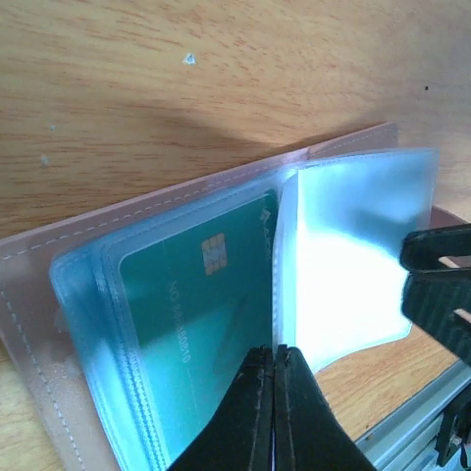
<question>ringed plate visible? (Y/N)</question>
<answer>N</answer>
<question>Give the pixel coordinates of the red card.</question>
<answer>I can't see the red card here.</answer>
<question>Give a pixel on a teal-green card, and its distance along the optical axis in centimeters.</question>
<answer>(191, 305), 11.5 centimetres</answer>
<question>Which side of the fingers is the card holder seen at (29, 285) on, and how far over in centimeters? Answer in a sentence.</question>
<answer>Centering the tool tip on the card holder seen at (29, 285) calls for a sideways translation of 5.6 centimetres to the left.</answer>
